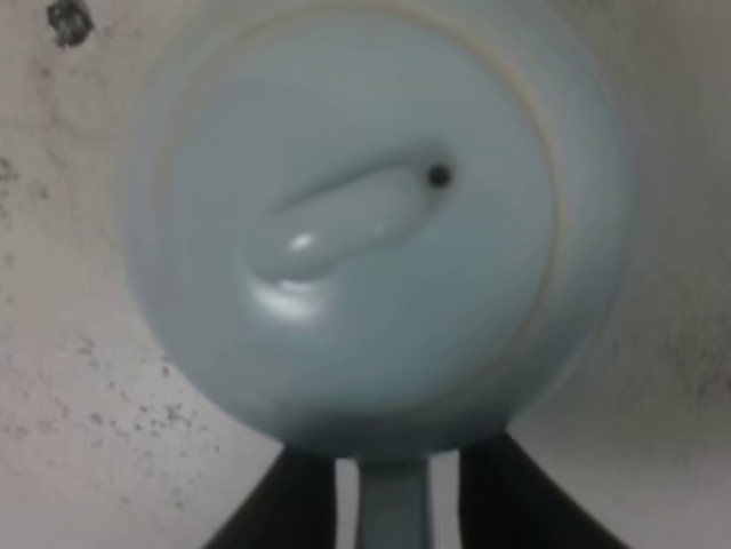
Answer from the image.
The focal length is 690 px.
For this image, determine the depth of pixel x=708, y=312. Give it in inches.
Answer: 5.8
Tell me the distance between pixel x=656, y=456 and pixel x=146, y=373. Give it in inches.
Answer: 4.6
What distance separates pixel x=146, y=373 from the camera in inches?
Answer: 6.4
What's the camera depth reading for pixel x=671, y=229 in inches?
Answer: 5.8
